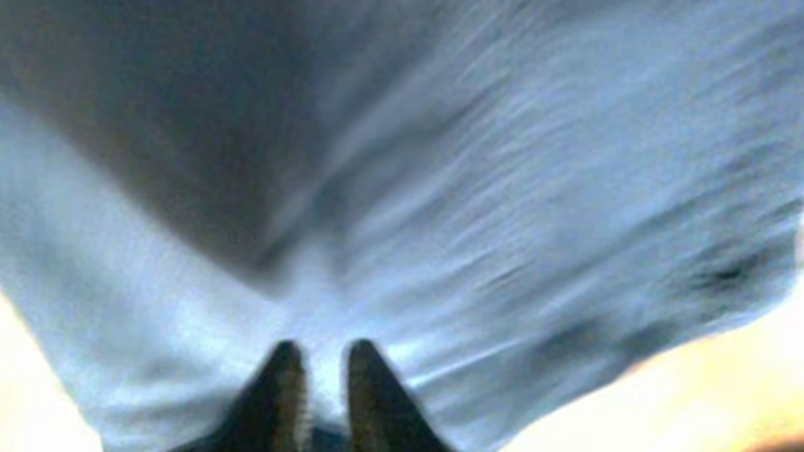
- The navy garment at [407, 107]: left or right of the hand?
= right
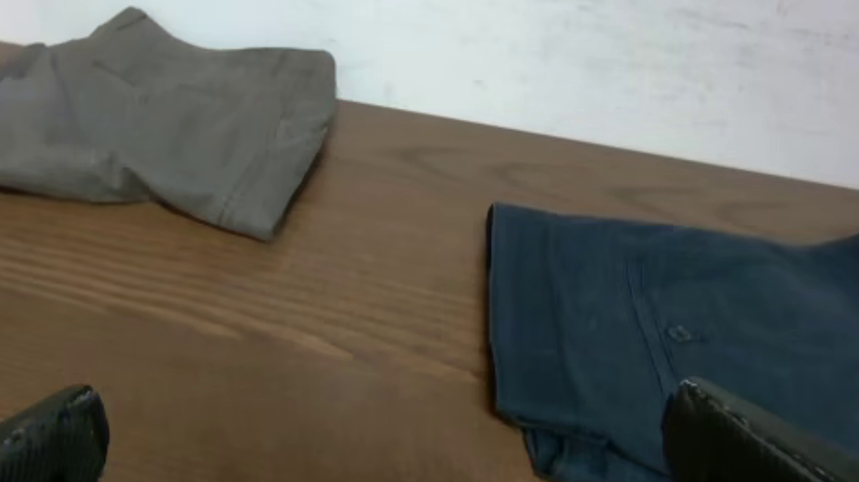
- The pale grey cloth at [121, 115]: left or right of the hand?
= left
